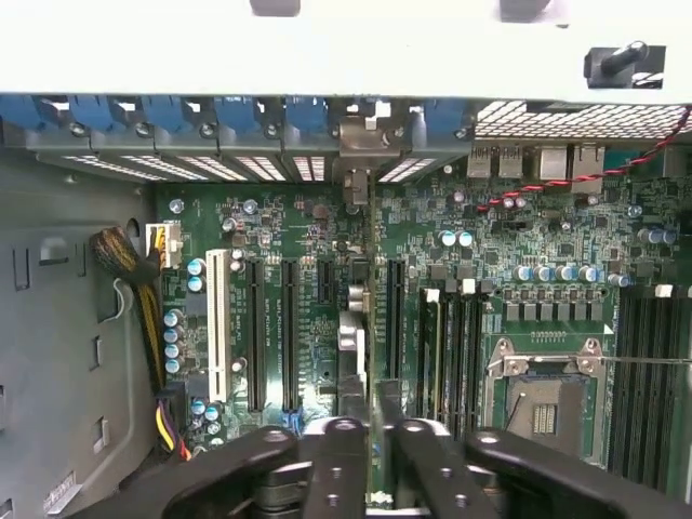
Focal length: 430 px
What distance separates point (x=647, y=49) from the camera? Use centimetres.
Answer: ~9.3cm
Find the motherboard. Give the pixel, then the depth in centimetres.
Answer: (x=291, y=227), 24.7cm
